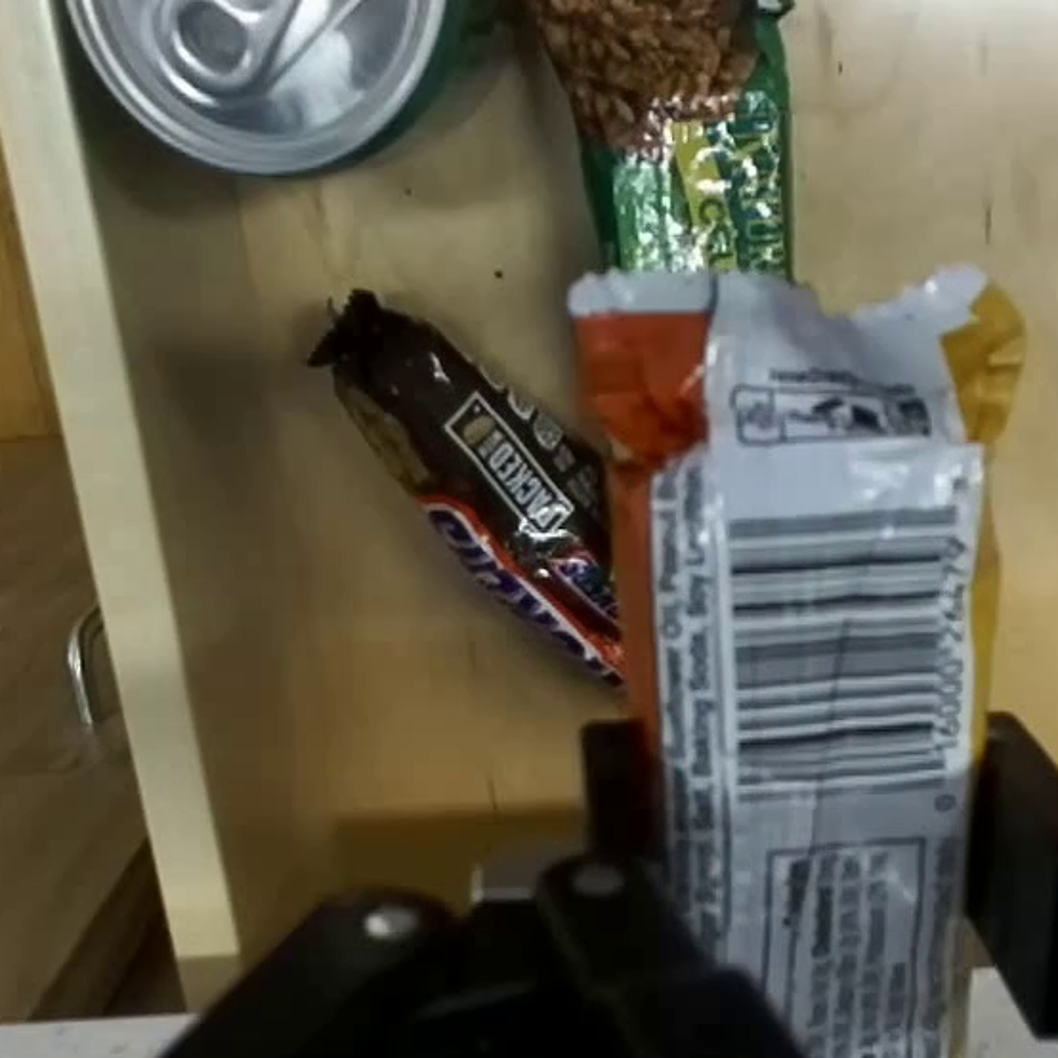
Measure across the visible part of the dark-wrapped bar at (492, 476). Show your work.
Actual span ≈ 3.5 cm
Edges: (445, 539), (545, 408)
Span in the image = sqrt((545 - 445)^2 + (539 - 408)^2) = 165 px
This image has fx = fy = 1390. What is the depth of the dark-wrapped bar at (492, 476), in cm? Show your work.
Depth = focal length * actual span / span in the image = 1390 * 3.5 / 165 = 29.5 cm
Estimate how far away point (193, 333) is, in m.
0.266
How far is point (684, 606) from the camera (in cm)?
14.4
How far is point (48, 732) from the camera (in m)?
0.442
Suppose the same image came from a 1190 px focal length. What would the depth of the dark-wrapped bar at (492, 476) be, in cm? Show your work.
Depth = focal length * actual span / span in the image = 1190 * 3.5 / 165 = 25.2 cm
